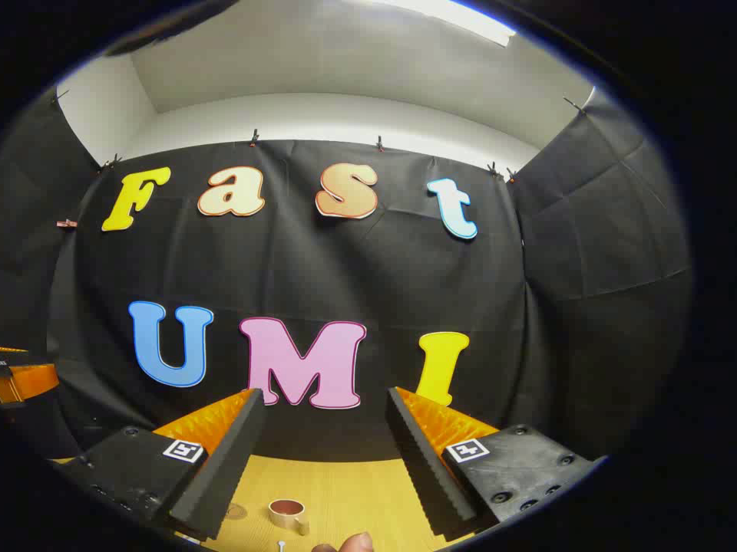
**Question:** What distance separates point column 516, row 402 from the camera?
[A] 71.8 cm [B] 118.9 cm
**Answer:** [A] 71.8 cm

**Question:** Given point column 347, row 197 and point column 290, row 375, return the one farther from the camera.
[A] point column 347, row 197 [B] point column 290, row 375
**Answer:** [A] point column 347, row 197

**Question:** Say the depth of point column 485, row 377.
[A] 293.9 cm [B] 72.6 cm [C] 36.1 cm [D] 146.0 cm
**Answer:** [B] 72.6 cm

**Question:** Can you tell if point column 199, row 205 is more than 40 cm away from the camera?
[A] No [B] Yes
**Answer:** [B] Yes

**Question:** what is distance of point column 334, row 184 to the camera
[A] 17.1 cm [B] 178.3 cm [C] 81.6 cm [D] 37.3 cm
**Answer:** [C] 81.6 cm

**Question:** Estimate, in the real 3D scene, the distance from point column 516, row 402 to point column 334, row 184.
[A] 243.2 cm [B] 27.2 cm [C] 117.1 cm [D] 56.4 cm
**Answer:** [C] 117.1 cm

